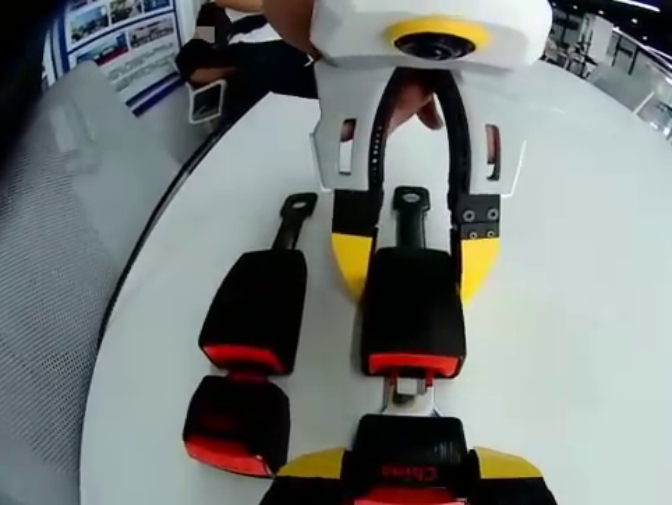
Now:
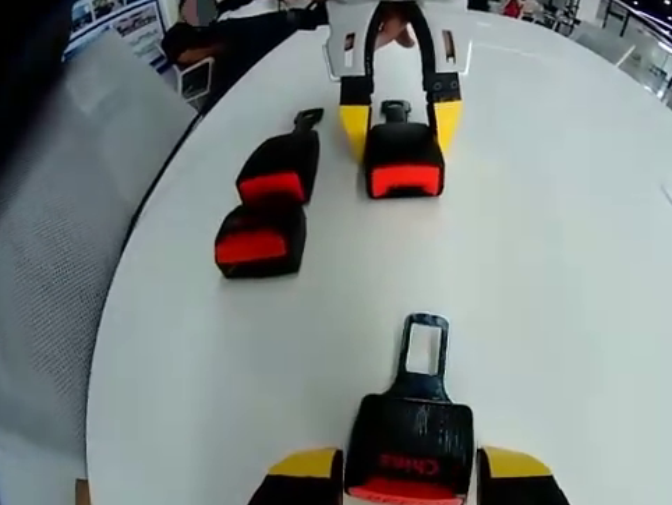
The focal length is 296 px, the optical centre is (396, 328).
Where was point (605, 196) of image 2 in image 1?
[644, 320]
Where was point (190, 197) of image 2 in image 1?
[161, 306]
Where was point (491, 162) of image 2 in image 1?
[523, 291]
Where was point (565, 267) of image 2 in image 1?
[591, 448]
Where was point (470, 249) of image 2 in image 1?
[488, 444]
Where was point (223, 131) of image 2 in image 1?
[206, 205]
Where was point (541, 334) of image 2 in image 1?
out of view
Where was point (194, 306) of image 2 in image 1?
[173, 472]
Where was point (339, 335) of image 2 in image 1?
out of view
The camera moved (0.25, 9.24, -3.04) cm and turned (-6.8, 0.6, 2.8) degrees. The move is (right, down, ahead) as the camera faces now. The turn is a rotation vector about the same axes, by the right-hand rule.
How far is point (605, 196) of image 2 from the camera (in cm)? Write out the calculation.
Same point in image 1: (644, 320)
Lens distortion: too large to triangulate
Depth by eye ≈ 21.8 cm
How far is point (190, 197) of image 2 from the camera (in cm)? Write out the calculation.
Same point in image 1: (161, 306)
Lens distortion: too large to triangulate
Depth by eye ≈ 20.6 cm
